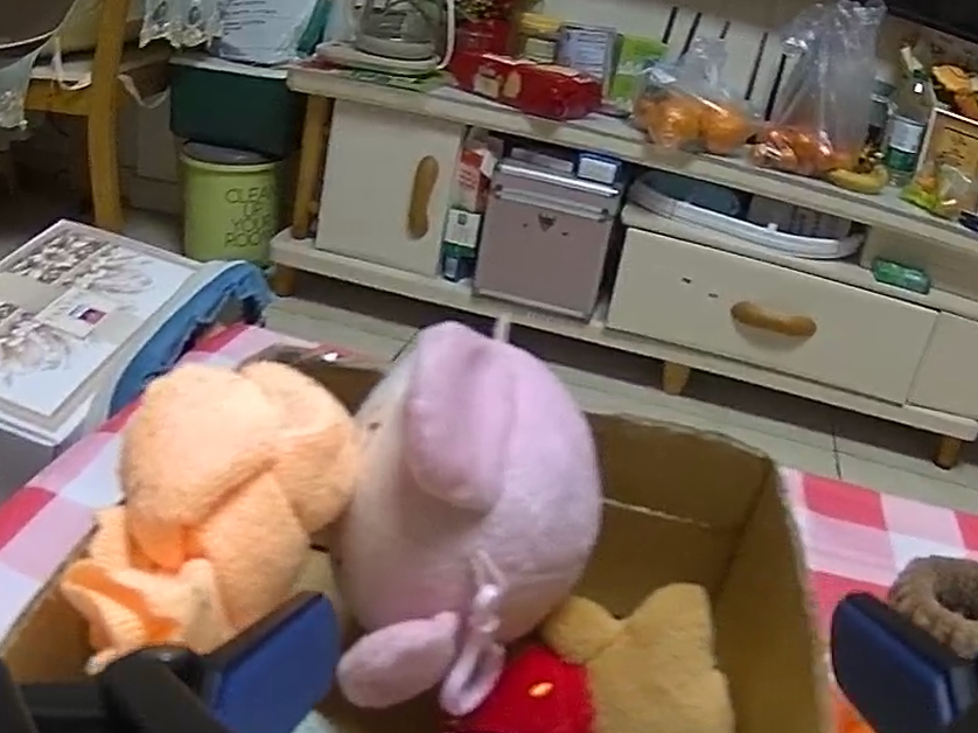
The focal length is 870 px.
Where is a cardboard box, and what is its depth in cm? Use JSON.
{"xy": [782, 564], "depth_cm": 28.0}
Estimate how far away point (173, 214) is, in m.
1.692
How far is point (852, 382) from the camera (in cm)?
139.9
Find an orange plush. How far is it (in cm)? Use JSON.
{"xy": [222, 482], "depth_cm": 21.2}
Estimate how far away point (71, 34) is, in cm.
121.7
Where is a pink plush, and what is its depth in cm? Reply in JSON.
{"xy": [479, 505], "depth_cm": 22.8}
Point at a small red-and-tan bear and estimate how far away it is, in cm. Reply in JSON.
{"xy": [595, 692], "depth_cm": 25.8}
